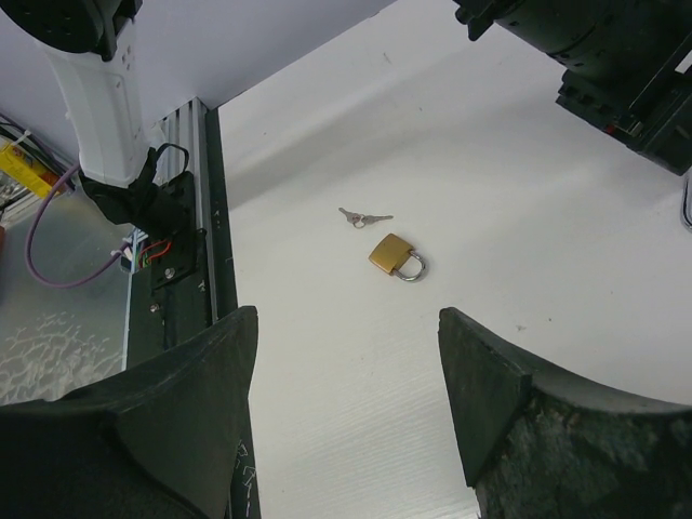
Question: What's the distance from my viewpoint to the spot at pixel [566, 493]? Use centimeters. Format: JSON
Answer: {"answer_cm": 6.5}

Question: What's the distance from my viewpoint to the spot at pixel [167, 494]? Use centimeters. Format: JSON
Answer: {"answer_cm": 7.7}

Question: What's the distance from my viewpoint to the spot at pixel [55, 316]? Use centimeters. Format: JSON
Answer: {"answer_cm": 63.2}

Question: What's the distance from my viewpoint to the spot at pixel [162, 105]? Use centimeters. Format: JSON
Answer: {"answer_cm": 78.5}

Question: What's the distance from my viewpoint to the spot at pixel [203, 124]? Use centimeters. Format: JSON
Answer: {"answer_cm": 75.2}

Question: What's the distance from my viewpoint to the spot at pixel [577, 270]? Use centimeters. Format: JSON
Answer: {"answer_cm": 35.3}

